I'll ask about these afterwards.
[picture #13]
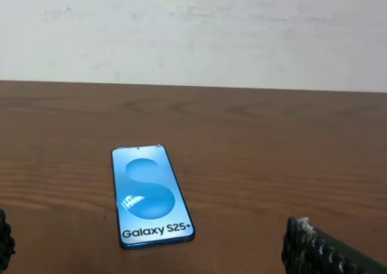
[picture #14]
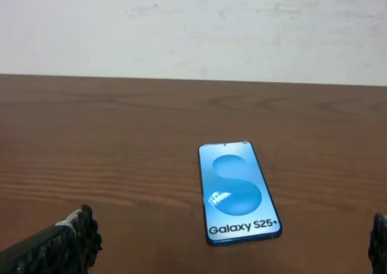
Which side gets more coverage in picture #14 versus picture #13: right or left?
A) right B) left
B

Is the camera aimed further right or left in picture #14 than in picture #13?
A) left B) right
A

